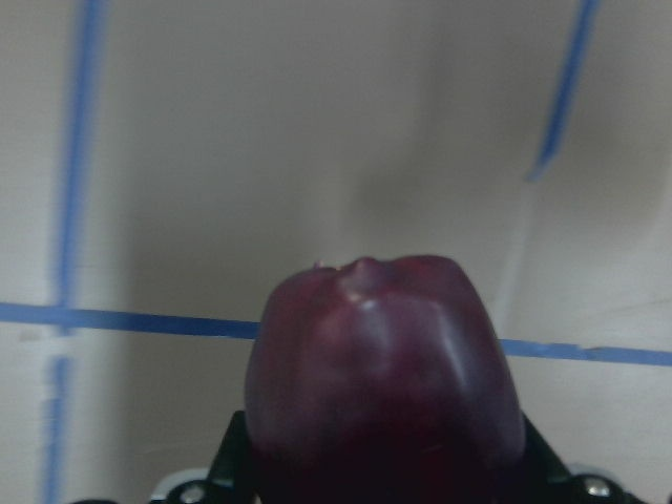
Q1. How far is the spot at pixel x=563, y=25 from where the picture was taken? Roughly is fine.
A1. 26 centimeters

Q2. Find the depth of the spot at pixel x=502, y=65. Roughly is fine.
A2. 26 centimeters

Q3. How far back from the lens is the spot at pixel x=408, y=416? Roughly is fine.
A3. 15 centimeters

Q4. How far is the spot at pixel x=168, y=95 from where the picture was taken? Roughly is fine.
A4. 24 centimeters

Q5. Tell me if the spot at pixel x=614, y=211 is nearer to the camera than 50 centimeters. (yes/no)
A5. Yes

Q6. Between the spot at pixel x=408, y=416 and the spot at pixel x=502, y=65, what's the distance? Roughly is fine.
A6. 19 centimeters

